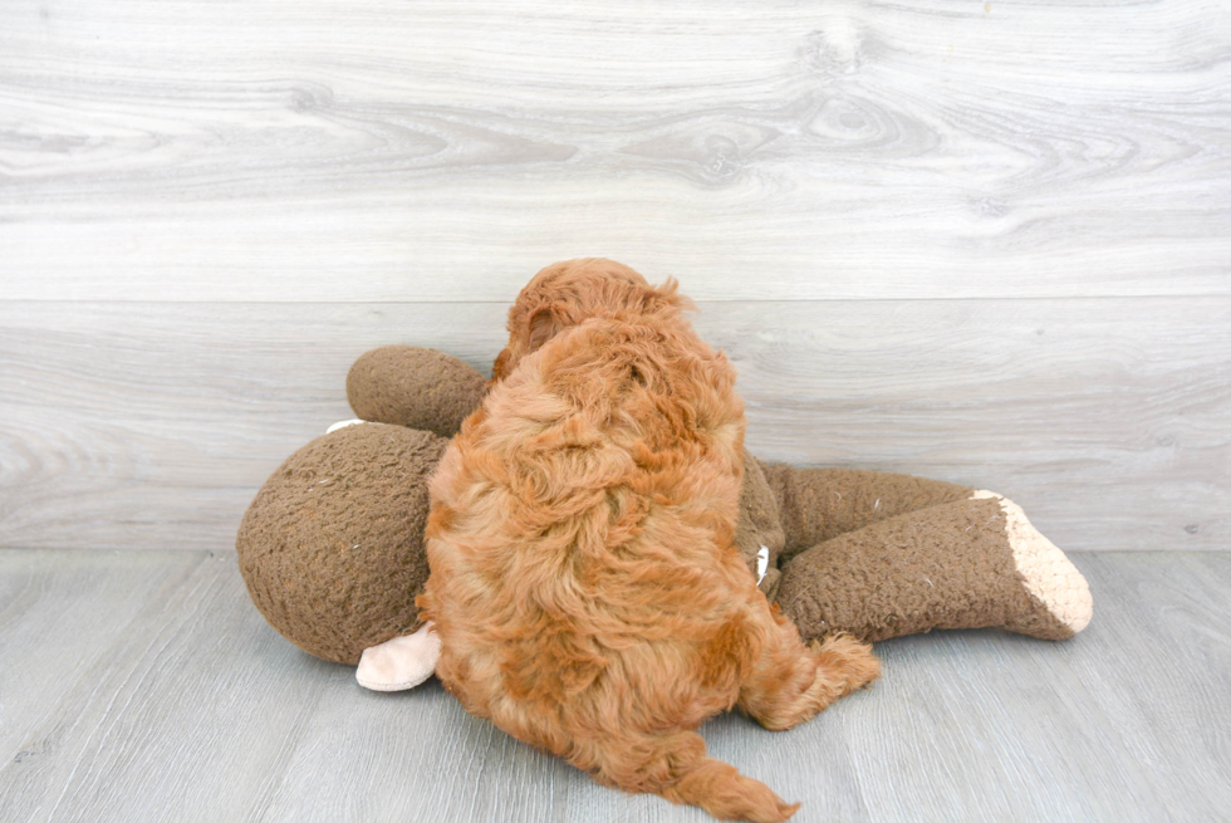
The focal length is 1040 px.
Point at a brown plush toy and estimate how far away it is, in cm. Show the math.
Position in the image: (783, 534)
Opposite edges: (249, 515), (1078, 572)
Size in pixels = sqrt((1078 - 249)**2 + (572 - 515)**2) = 831 px
Physical size ~ 55.0 cm
Depth = focal length * physical size / size in pixels = 1040 * 55.0 / 831 = 68.8 cm
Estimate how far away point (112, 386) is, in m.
0.81
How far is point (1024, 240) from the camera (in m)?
0.75
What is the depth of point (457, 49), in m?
0.72
